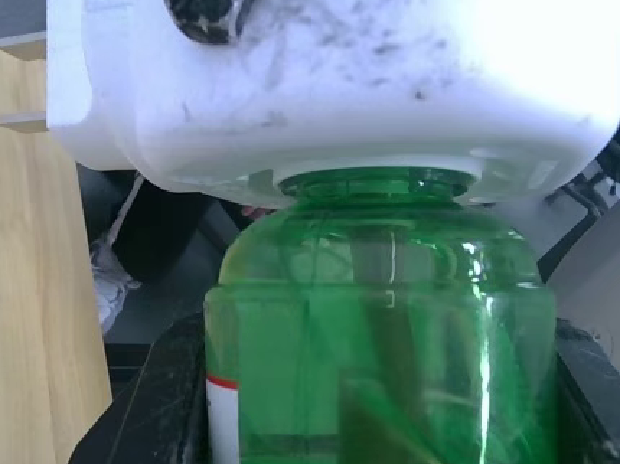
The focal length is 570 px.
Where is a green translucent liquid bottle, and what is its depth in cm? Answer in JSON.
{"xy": [379, 316], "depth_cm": 6.1}
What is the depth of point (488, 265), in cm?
6.4
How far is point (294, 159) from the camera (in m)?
0.062
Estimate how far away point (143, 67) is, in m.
0.063
